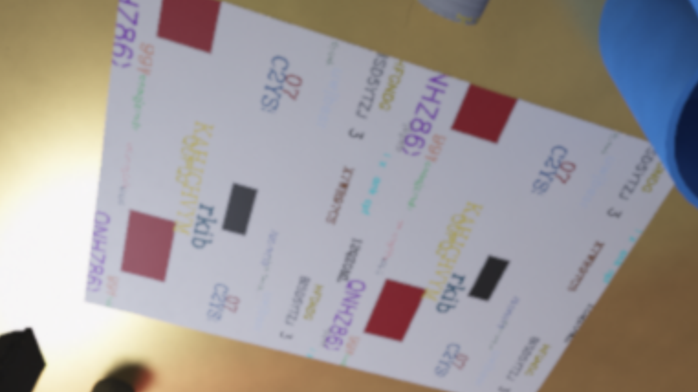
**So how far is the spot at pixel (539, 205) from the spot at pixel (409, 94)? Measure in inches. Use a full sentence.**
A straight line from the spot at pixel (539, 205) to the spot at pixel (409, 94) would be 3.9 in long.

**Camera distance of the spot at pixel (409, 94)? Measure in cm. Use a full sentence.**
The distance between the lens and the spot at pixel (409, 94) is 36.8 cm.

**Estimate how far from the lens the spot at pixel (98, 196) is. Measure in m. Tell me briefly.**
The spot at pixel (98, 196) sits 0.412 m from the camera.

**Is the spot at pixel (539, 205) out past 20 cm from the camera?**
Yes

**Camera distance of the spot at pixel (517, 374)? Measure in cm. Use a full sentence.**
Looking through the camera, the spot at pixel (517, 374) is about 46.9 cm away.

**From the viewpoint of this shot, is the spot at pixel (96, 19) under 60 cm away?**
Yes

